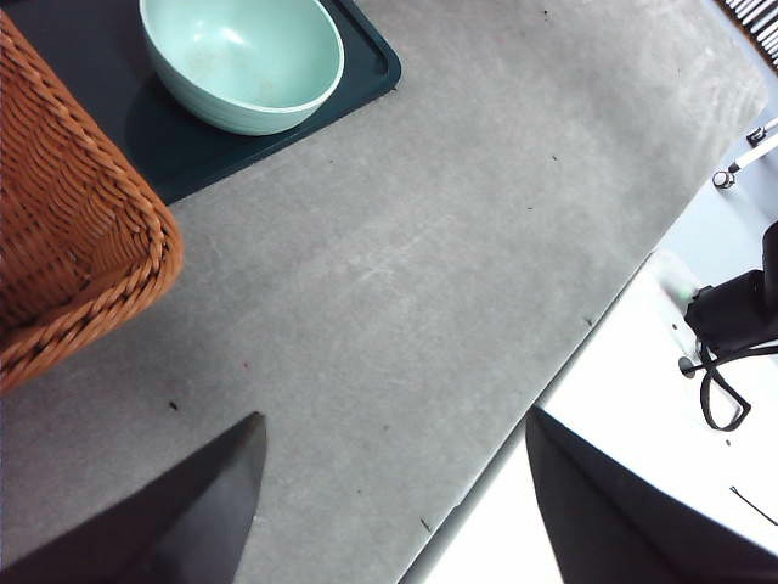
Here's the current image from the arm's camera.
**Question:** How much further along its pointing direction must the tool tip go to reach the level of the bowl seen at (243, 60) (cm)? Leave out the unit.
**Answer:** 32.0

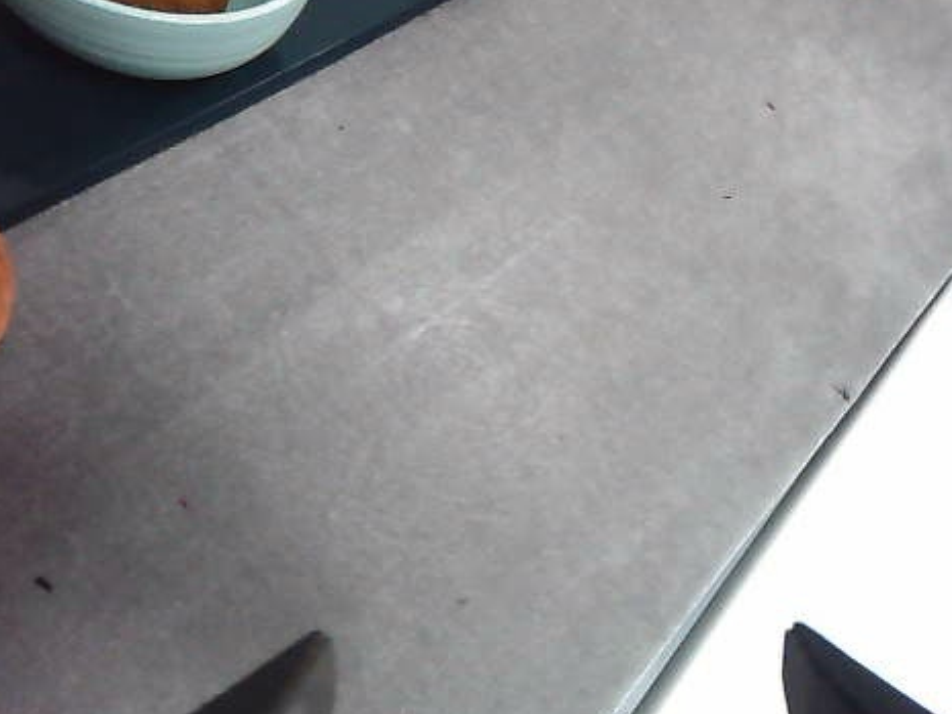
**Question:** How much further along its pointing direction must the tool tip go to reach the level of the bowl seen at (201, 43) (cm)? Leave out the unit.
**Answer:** 21.4

